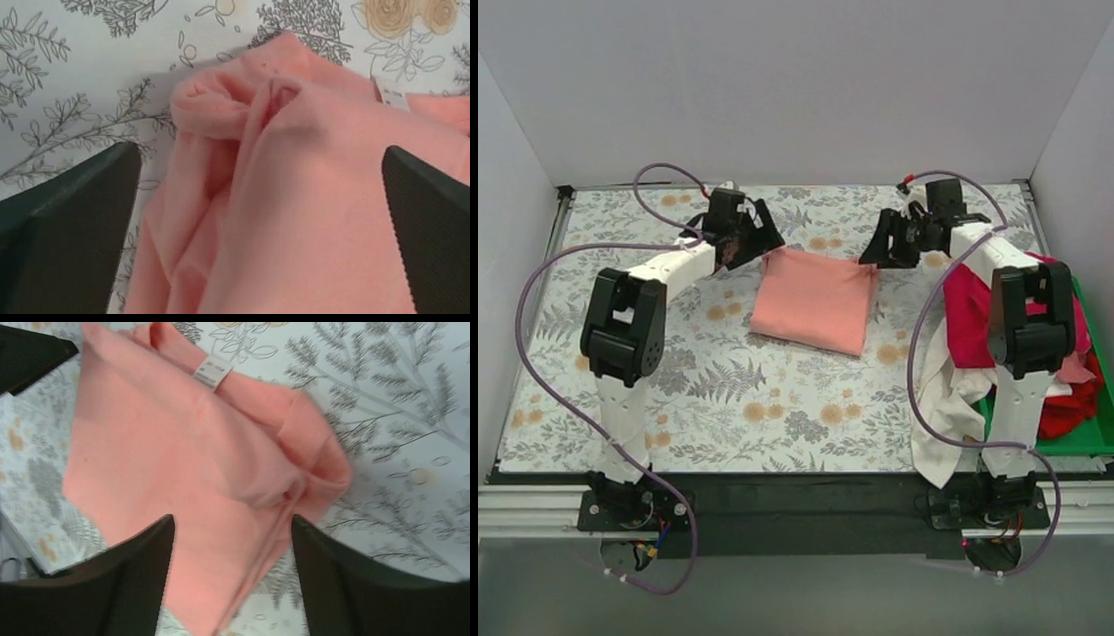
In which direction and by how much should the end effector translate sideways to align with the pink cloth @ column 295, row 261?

1.5 cm to the right

